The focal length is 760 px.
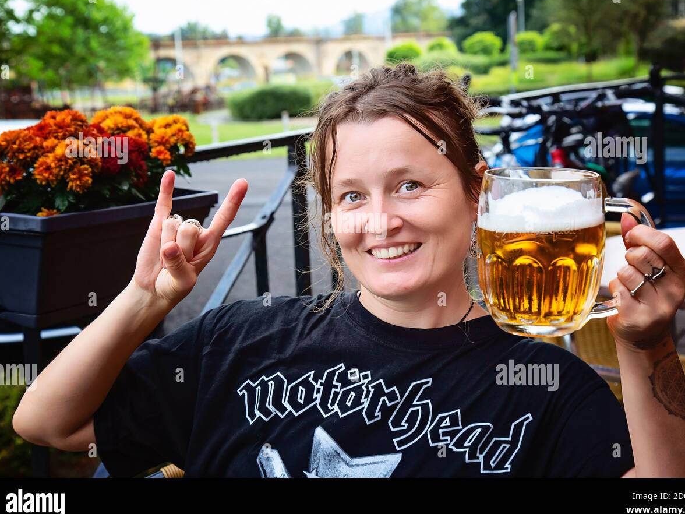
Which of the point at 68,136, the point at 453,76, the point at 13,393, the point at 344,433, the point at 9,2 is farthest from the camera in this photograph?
the point at 9,2

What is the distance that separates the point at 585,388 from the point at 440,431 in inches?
8.3

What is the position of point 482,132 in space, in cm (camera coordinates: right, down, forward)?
(74, -66, 401)

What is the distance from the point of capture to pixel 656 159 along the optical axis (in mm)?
4973

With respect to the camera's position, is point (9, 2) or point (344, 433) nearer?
point (344, 433)

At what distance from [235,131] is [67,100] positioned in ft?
45.5

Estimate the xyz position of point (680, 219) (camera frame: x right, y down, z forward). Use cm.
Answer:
(246, -27, 549)

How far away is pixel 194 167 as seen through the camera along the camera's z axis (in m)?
2.29

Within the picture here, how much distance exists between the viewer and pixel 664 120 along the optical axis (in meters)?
5.23

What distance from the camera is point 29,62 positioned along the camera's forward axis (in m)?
7.18

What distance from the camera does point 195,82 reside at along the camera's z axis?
2681 cm

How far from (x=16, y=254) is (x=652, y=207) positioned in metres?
4.32

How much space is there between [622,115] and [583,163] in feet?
2.96

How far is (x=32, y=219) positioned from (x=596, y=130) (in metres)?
3.74

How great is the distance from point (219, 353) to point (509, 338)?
44cm

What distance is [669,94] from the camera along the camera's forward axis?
16.1 feet

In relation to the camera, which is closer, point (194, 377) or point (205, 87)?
point (194, 377)

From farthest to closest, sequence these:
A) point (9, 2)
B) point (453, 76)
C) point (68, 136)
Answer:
point (9, 2)
point (68, 136)
point (453, 76)

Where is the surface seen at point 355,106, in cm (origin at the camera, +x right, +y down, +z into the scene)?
(2, -22, 113)

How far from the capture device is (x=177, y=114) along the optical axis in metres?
2.19

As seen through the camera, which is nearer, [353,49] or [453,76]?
[453,76]

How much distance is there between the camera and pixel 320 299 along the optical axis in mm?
1253

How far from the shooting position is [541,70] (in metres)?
6.91
